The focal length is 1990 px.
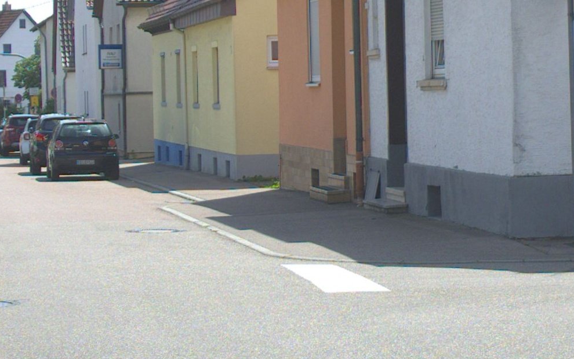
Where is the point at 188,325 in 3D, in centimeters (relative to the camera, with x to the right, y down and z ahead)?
(-69, 102, 1401)

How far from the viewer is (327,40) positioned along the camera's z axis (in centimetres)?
3278

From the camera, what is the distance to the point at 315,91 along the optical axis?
3404 centimetres

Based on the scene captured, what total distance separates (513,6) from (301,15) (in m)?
13.5

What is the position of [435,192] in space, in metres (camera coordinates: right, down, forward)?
(1.92, 0.16, 25.59)

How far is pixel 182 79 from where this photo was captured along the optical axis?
179 ft

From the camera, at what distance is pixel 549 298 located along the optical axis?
50.2 feet

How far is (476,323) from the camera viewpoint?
1392 cm

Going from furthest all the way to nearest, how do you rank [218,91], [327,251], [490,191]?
1. [218,91]
2. [490,191]
3. [327,251]

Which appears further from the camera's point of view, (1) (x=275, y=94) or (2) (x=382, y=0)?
(1) (x=275, y=94)

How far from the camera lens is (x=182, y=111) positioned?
54.2 metres

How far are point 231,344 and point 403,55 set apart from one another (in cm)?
1494

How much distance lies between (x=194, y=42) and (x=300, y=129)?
10.3m

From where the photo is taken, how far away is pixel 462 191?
24.1 meters

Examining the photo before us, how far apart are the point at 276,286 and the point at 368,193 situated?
41.7ft

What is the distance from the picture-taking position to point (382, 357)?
40.1ft

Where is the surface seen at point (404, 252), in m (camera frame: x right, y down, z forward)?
(1.23, 0.76, 20.73)

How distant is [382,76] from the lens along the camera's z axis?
2846cm

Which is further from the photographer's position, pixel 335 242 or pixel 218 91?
pixel 218 91

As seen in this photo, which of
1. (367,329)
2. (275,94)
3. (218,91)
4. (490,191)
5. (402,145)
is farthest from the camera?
(218,91)

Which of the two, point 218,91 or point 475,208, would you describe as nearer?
point 475,208

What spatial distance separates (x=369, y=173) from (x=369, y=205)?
0.80 metres

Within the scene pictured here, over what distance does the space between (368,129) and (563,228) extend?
8440 mm
